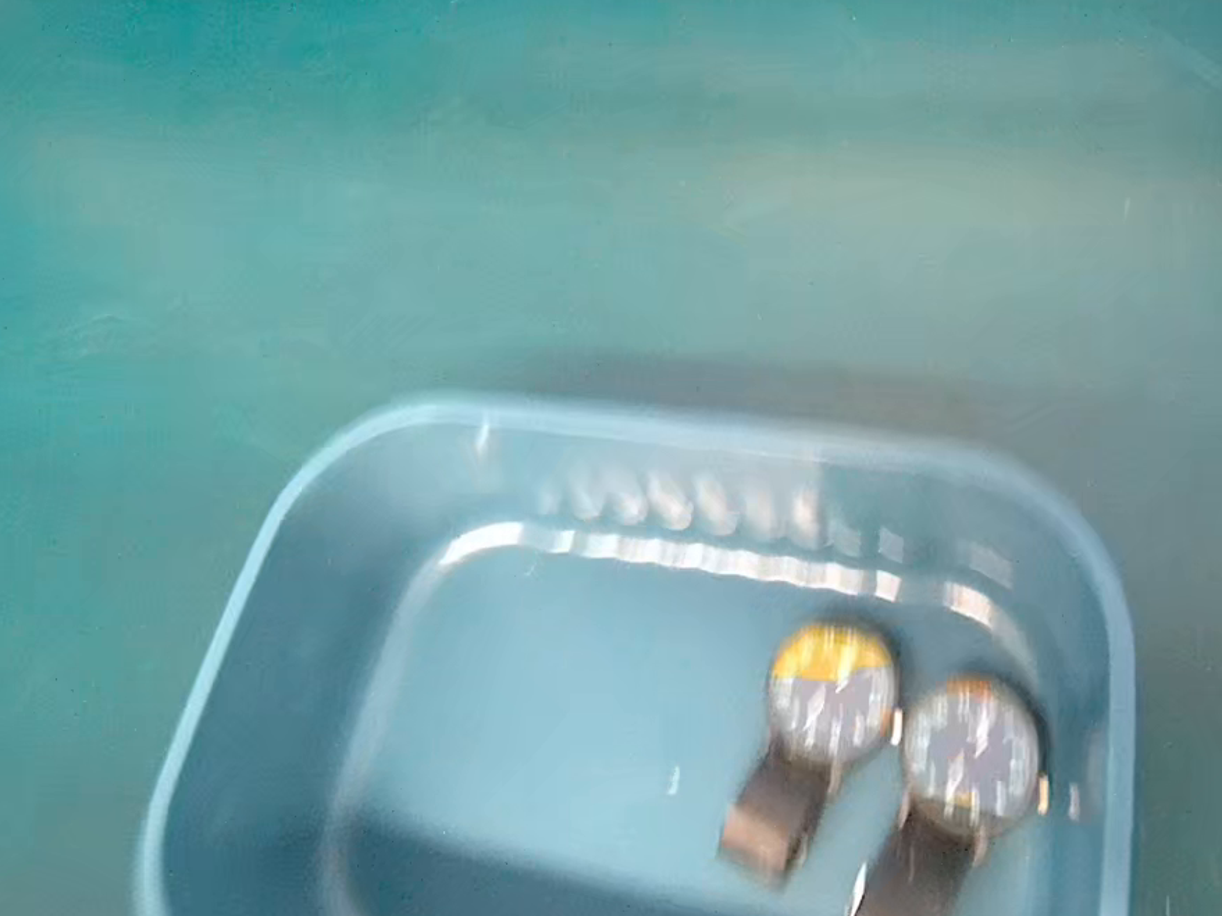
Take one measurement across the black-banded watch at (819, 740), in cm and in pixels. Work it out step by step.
Real size ≈ 7.5 cm
Edge pixels: (778, 882), (854, 625)
Size in the image = √((854 - 778)² + (882 - 625)²) = 268 px
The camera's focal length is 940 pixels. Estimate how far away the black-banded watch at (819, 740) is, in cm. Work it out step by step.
Depth = focal length × real size / size in the image = 940 × 7.5 / 268 = 26.3 cm
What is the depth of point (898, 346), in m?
0.35
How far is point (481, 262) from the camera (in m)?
0.40
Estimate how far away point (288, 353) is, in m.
0.40
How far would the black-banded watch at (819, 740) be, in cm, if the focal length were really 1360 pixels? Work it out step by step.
Depth = focal length × real size / size in the image = 1360 × 7.5 / 268 = 38.1 cm
